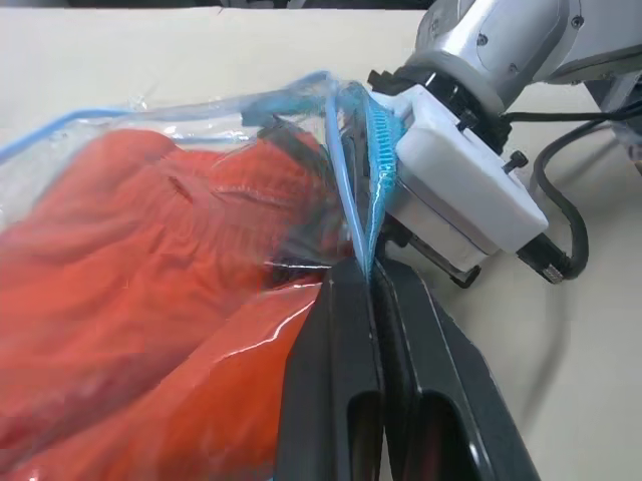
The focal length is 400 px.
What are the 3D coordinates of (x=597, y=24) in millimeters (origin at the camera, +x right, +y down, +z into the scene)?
(127, -100, 179)

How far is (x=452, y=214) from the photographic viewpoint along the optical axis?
116 millimetres

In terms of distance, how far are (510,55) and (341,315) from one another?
16.9cm

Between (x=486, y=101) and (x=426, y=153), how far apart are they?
98 millimetres

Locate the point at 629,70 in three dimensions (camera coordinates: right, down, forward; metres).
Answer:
(0.158, -0.088, 0.200)

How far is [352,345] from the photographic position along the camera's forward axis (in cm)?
6.4

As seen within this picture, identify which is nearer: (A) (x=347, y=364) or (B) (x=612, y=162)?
(A) (x=347, y=364)

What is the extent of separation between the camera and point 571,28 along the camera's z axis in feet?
0.595

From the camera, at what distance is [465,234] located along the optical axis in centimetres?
12.1

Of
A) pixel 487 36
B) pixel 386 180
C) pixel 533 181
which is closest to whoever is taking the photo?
pixel 386 180

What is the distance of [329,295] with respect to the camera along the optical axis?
0.076 meters

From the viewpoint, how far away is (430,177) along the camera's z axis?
11.0 cm

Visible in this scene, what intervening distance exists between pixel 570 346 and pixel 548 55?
0.143m

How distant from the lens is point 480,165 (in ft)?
0.353

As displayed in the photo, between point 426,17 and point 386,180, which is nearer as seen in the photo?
point 386,180

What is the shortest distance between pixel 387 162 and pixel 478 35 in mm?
123

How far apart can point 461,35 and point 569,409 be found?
0.179 m

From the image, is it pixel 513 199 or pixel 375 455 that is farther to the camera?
pixel 513 199

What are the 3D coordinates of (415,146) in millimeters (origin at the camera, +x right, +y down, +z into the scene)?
(26, -26, 107)

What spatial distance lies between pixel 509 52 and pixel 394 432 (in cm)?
18.0

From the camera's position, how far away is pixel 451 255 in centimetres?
13.1

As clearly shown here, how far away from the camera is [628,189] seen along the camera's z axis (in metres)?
0.271

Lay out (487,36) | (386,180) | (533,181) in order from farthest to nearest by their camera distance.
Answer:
1. (533,181)
2. (487,36)
3. (386,180)
